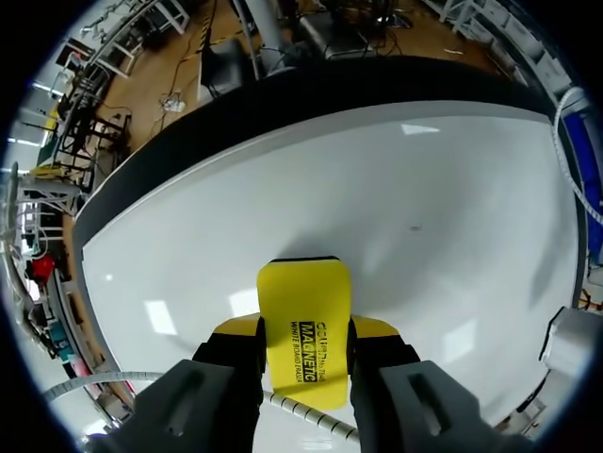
depth separation the eraser at pixel (304, 311) to the spot at (359, 199) ... 33 millimeters
the eraser at pixel (304, 311) / the spot at (442, 208) distance ... 116 millimeters
nearer item, the spot at (204, 164) vs the spot at (442, 208) ... The spot at (442, 208)
